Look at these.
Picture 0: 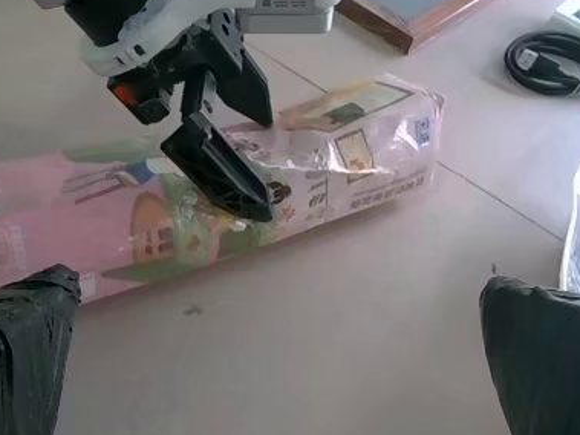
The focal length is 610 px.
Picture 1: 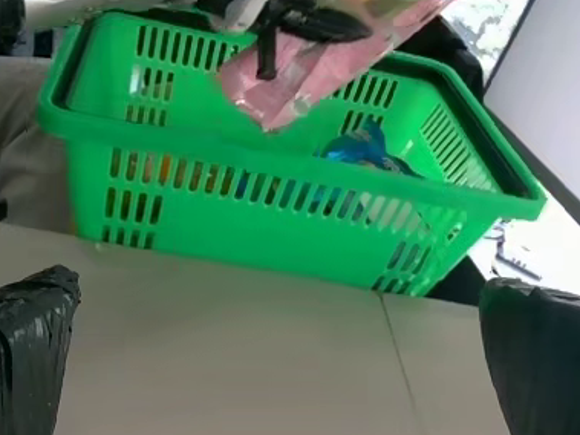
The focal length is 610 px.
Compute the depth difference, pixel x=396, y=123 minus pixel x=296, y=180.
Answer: About 28.8cm.
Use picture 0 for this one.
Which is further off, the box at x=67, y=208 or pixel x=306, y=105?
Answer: The farther one is pixel x=306, y=105.
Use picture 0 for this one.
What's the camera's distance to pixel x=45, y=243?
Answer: Its depth is about 23.8cm.
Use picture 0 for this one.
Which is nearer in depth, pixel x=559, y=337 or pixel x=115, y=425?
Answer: It's pixel x=559, y=337.
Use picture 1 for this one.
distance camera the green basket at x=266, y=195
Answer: Close to 44.9cm.
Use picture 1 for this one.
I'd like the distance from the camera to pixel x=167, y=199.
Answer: Maybe 44.4cm.
